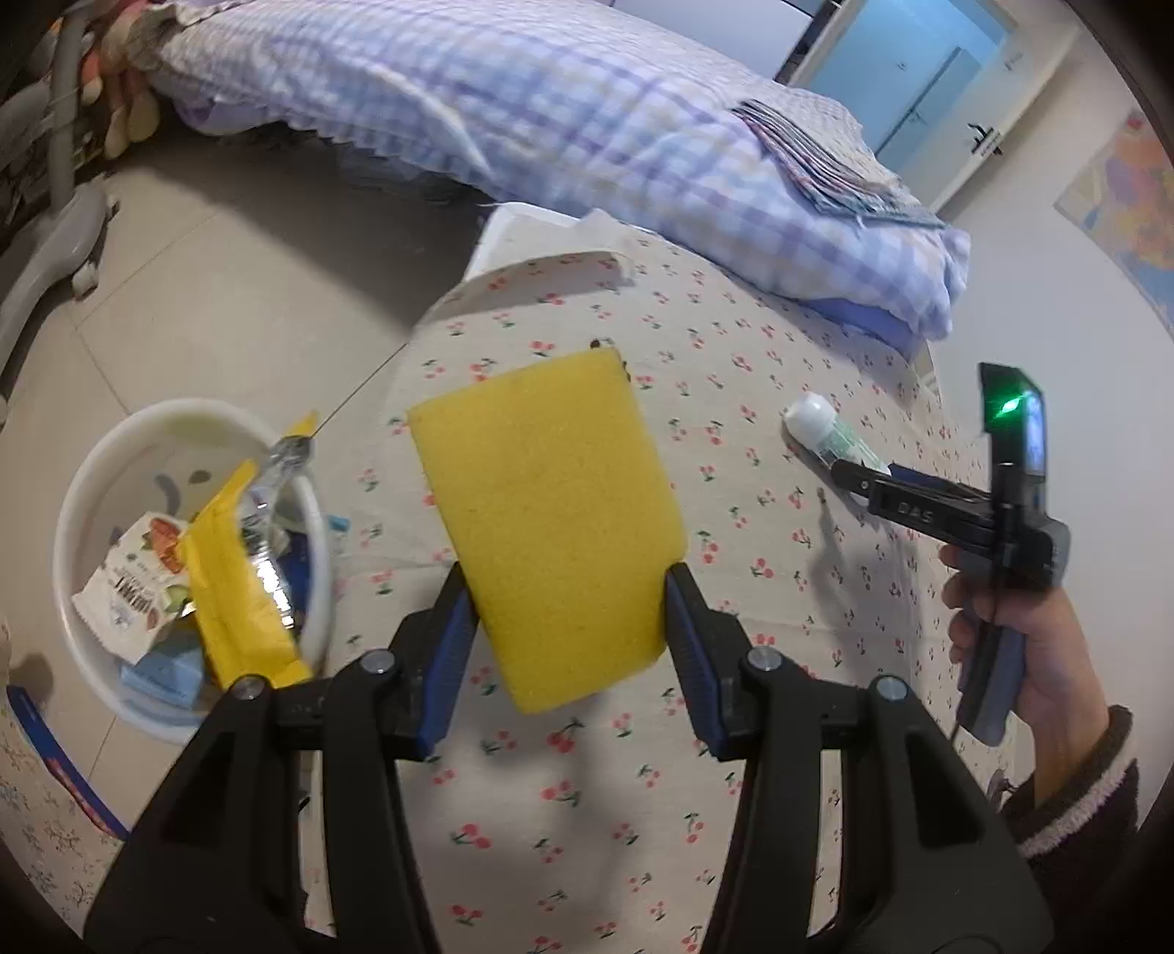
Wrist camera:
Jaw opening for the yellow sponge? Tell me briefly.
Looks like 5.8 cm.
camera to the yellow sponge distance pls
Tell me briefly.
About 10.9 cm from the camera.
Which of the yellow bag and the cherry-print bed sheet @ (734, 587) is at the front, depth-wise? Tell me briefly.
The yellow bag, by the look of it.
